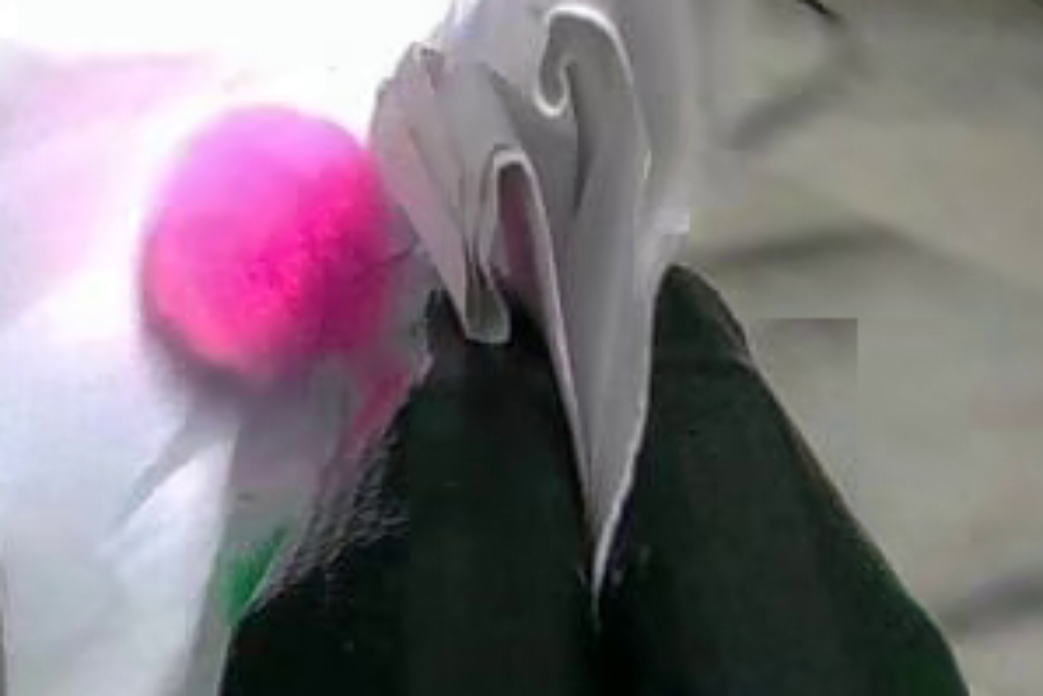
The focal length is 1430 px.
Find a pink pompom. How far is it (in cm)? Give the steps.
Location: (264, 243)
Endpoints: (266, 110), (266, 375)
Size in the image = 375 - 110 = 265 px
True size: about 2.1 cm
Depth = focal length * true size / size in the image = 1430 * 2.1 / 265 = 11.3 cm
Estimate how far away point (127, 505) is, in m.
0.106
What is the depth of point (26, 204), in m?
0.110
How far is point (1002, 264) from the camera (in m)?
0.979
